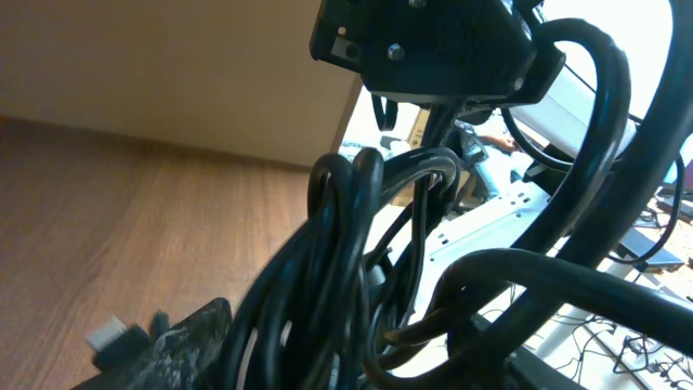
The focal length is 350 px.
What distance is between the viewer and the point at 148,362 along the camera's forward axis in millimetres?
60

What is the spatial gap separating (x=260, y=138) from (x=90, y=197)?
1.259 feet

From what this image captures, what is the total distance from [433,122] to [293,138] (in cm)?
77.1

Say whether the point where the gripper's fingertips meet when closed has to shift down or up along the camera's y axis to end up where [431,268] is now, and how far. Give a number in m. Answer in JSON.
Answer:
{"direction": "down", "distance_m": 0.049}

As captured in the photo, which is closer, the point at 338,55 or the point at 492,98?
the point at 492,98

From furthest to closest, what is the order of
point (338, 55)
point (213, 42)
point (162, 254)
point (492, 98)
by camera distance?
point (213, 42), point (162, 254), point (338, 55), point (492, 98)

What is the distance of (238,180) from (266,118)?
6.73 inches

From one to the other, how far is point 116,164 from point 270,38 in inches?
16.15

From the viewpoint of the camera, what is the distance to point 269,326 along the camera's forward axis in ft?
0.295

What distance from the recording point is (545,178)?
1.359ft

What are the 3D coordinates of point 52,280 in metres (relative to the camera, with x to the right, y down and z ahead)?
(-0.385, 0.110, 0.454)

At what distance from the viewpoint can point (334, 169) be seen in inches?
3.90

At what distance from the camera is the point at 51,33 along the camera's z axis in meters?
0.674

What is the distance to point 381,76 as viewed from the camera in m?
0.155

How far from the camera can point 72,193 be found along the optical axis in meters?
0.595

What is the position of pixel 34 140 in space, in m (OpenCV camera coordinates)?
(-0.615, -0.109, 0.683)

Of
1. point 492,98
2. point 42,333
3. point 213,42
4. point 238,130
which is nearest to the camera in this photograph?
point 492,98

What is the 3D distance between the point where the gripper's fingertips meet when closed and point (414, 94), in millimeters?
90

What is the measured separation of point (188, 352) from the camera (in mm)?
67

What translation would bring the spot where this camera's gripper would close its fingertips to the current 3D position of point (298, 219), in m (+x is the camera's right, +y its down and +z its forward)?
(-0.101, 0.016, 0.641)

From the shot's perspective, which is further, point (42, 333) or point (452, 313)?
point (42, 333)

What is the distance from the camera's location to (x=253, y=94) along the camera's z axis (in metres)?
0.814

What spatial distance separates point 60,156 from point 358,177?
0.797 metres

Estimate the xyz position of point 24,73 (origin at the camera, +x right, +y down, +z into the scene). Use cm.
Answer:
(-64.8, -24.6, 69.9)

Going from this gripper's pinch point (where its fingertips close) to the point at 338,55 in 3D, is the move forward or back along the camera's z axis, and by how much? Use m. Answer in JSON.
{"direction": "forward", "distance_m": 0.078}

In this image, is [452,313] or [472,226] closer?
[452,313]
